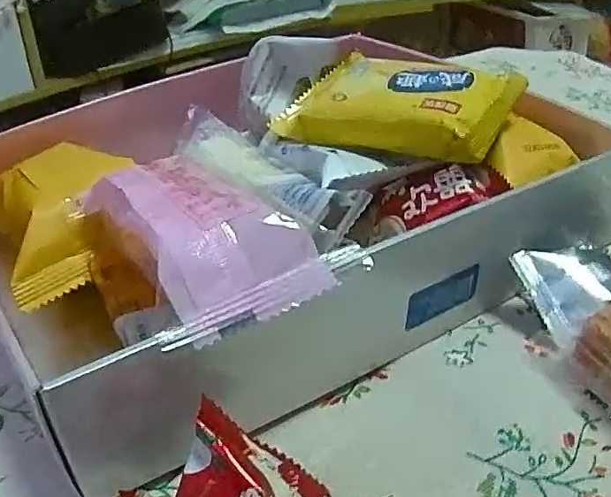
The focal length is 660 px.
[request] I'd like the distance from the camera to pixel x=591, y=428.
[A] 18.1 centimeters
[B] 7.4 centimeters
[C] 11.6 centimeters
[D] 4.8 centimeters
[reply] A
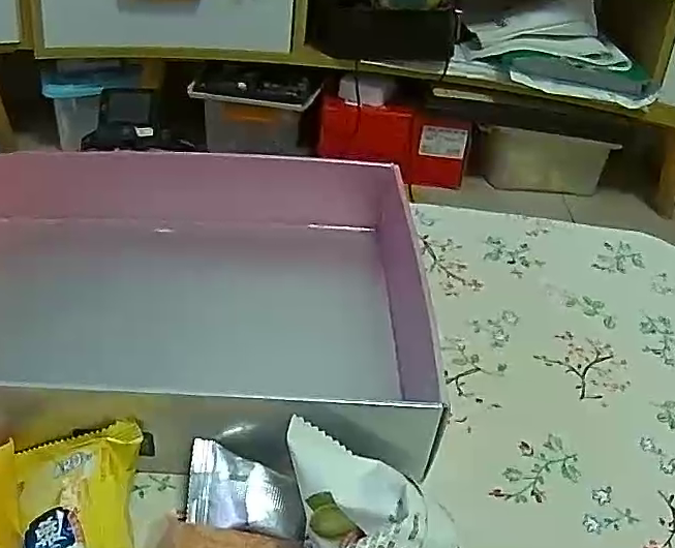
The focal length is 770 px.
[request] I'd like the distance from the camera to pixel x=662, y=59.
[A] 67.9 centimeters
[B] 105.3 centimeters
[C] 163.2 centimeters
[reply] B
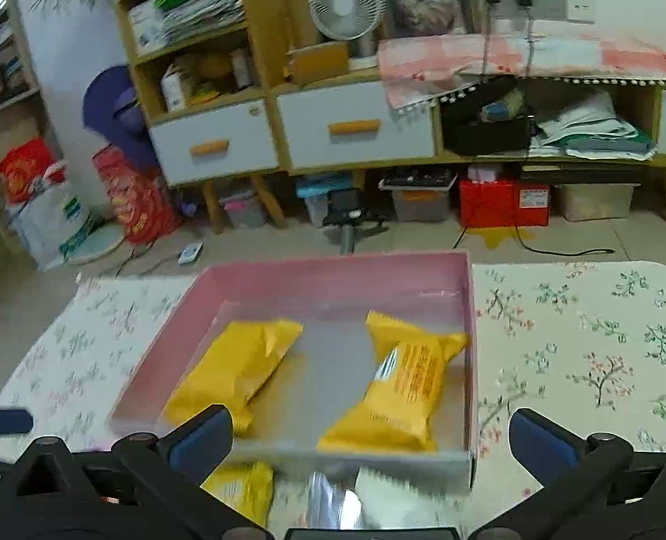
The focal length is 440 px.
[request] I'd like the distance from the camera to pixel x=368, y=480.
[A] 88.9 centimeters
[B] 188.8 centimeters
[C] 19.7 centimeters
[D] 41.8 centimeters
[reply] C
